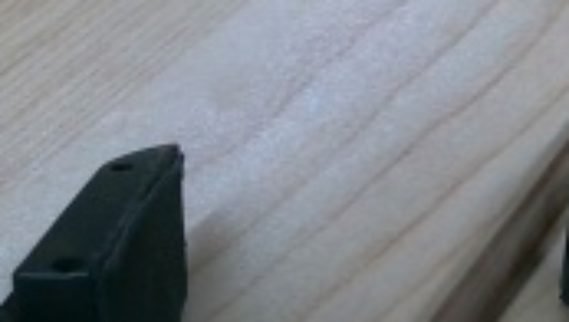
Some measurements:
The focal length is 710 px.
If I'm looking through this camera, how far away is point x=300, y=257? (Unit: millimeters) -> 108 mm
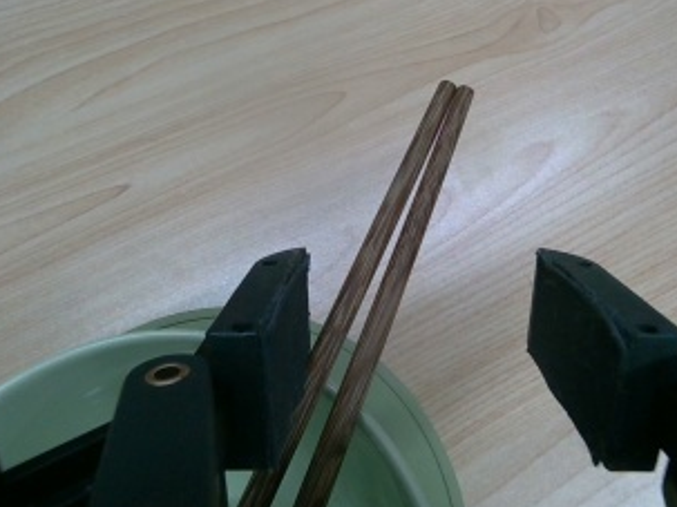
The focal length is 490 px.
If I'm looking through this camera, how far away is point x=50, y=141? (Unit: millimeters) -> 209 mm
